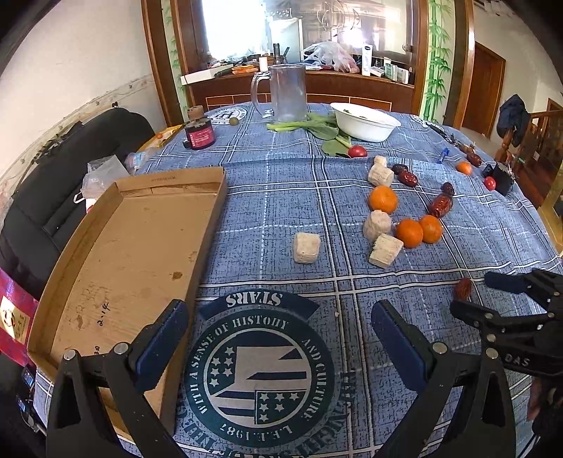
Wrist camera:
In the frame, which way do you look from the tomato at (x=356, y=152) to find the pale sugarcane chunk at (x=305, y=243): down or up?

Down.

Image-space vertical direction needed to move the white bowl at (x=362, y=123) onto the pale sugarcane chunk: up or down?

Down.

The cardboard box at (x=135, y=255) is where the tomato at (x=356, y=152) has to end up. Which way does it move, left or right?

Left.

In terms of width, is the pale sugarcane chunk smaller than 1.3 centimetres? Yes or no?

No.

